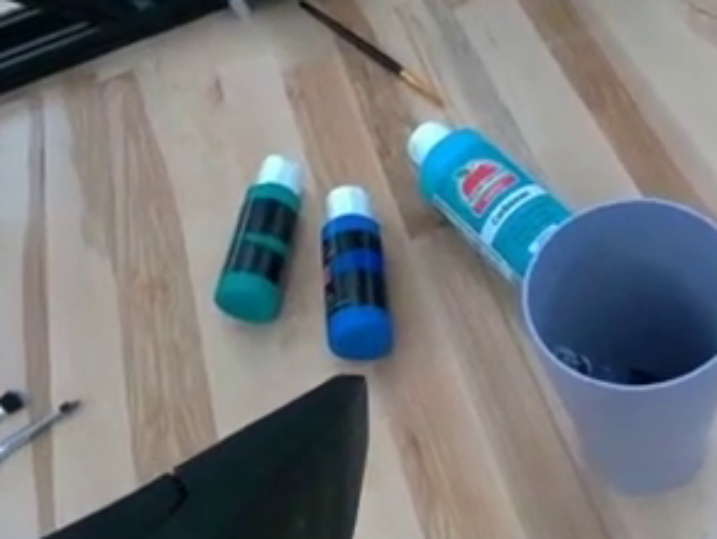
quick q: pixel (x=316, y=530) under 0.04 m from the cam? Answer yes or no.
no
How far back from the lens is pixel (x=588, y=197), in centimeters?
approximately 44.2 cm
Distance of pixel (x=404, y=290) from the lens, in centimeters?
approximately 44.6 cm
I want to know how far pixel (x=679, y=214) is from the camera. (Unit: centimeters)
approximately 26.8 cm
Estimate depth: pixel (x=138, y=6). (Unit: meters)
approximately 0.640 m
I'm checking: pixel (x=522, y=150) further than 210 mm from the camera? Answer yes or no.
yes
